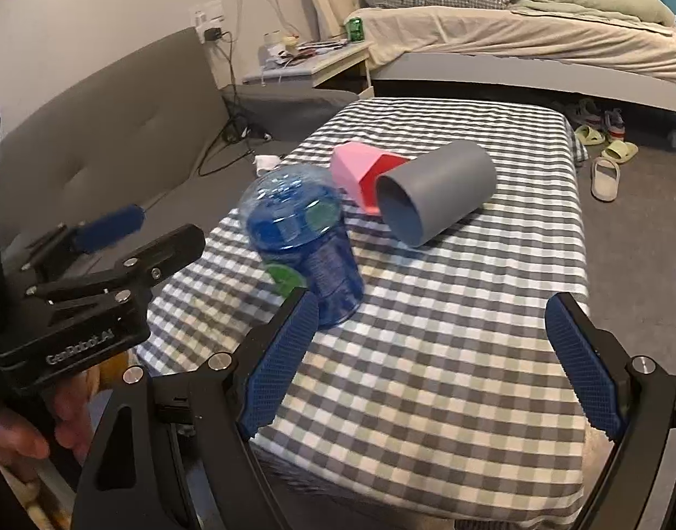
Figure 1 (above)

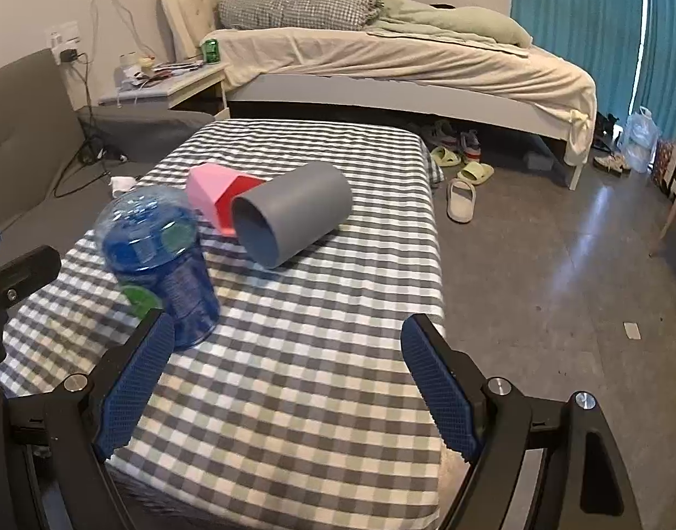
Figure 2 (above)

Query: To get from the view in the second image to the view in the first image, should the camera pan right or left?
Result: left
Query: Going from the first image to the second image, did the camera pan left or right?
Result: right
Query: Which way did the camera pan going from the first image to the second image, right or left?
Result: right
